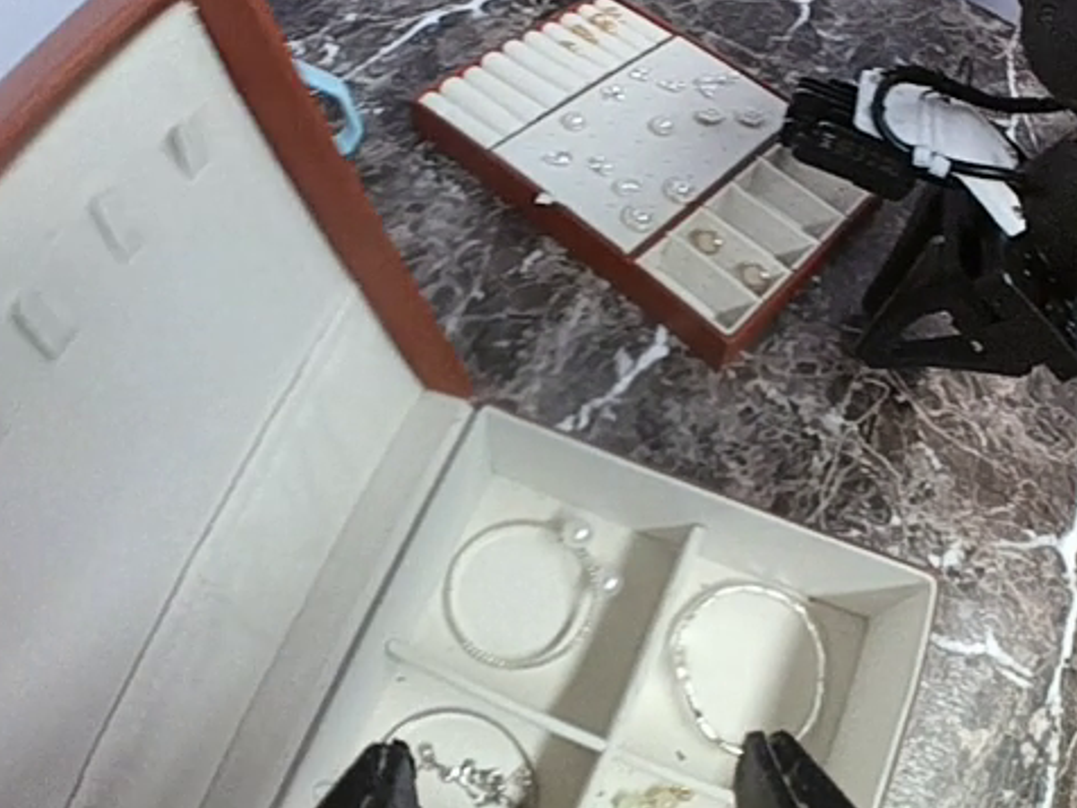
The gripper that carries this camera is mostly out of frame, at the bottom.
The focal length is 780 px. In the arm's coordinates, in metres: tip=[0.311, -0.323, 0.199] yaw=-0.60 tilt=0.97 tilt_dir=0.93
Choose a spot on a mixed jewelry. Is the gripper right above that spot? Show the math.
Mixed jewelry: pixel (713, 596)
Where the gripper would land: (548, 784)
Error right in the picture ≈ 0.063 m
Error up in the picture ≈ 0.070 m
Picture right, in the arm's axes = (cos(yaw), sin(yaw)) = (cos(-0.60), sin(-0.60)) = (0.825, -0.565)
Picture up, in the arm's axes = (-sin(yaw), cos(yaw)) = (0.565, 0.825)
Move = error right · picture right + error up · picture up = 0.063 · (0.825, -0.565) + 0.070 · (0.565, 0.825) = (0.092, 0.022) m
Goal = tip + move = (0.311, -0.323) + (0.092, 0.022) = (0.403, -0.301) m
Distance to move = √(0.092² + 0.022²) = 0.095 m
Lined up (within 0.02 m)? 0.095 ≥ 0.02, so no
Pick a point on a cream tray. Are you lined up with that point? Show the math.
Cream tray: pixel (634, 145)
Where the gripper would land: (548, 784)
Error right in the picture ≈ 0.041 m
Error up in the picture ≈ 0.285 m
Picture right, in the arm's axes = (cos(yaw), sin(yaw)) = (cos(-0.60), sin(-0.60)) = (0.825, -0.565)
Picture up, in the arm's axes = (-sin(yaw), cos(yaw)) = (0.565, 0.825)
Move = error right · picture right + error up · picture up = 0.041 · (0.825, -0.565) + 0.285 · (0.565, 0.825) = (0.195, 0.212) m
Goal = tip + move = (0.311, -0.323) + (0.195, 0.212) = (0.506, -0.111) m
Distance to move = √(0.195² + 0.212²) = 0.288 m
Lined up (within 0.02 m)? 0.288 ≥ 0.02, so no
